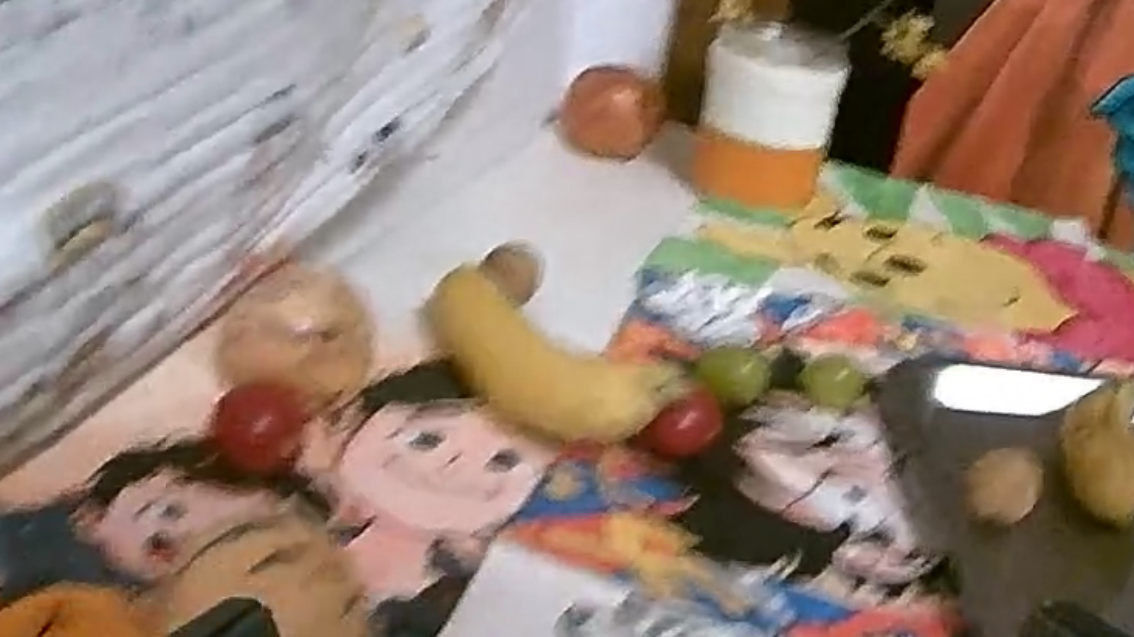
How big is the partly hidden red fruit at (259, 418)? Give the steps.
Real size ≈ 3.0 cm
Edges: (246, 475), (268, 381)
Size in the image = sqrt((268 - 246)^2 + (475 - 381)^2) = 97 px
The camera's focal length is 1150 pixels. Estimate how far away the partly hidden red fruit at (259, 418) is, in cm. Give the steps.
Distance from the camera = focal length * real size / size in the image = 1150 * 3.0 / 97 = 35.6 cm
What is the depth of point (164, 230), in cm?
32.0
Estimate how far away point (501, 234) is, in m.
0.575
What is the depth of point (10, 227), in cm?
24.7
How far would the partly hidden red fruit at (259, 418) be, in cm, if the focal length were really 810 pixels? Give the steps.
Distance from the camera = focal length * real size / size in the image = 810 * 3.0 / 97 = 25.1 cm
